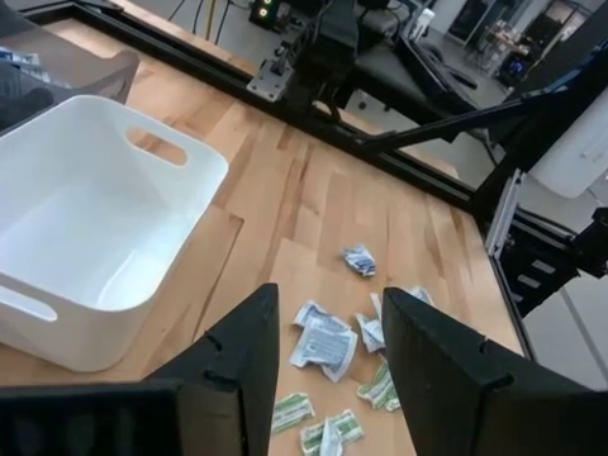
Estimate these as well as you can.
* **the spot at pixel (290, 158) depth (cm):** 58.6
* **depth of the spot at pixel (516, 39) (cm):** 496.3
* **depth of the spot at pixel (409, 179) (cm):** 70.1
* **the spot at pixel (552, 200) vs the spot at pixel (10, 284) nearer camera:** spot at pixel (10, 284)
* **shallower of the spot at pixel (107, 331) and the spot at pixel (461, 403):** spot at pixel (461, 403)
